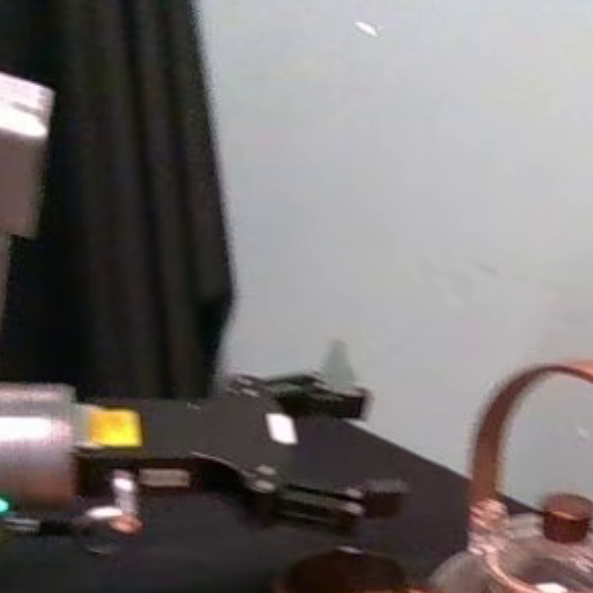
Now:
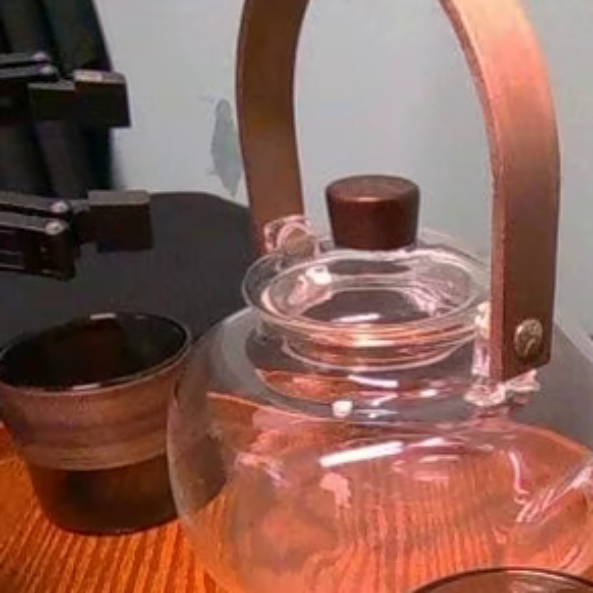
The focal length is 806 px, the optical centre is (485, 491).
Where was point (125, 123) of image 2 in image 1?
[360, 418]
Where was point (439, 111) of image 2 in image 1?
hidden
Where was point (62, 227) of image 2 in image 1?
[362, 509]
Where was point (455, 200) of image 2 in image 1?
[544, 448]
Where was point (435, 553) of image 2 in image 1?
out of view
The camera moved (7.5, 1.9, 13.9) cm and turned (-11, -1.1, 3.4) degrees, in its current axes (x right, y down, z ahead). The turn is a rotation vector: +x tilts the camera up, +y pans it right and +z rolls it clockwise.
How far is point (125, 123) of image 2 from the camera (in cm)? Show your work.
In image 1: (360, 418)
Lens distortion: small
Without the rotation = (360, 418) rotated by (11, 1.1, -3.4) degrees = (363, 265)
Parallax in x = 363 − 125 = 238 px
Pixels from centre = 363 − 485 = -122 px
Depth = (focal length × move right − pixels from centre × move ahead) / parallax = (806 × 7.5 − (-122) × 13.9) / 238 = (6045 − (-1695.8)) / 238 = 7740.8 / 238 = 32.5 cm
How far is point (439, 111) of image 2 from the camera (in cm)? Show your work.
In image 1: hidden, so can't triangulate
Estimated depth ≈ 49.3 cm
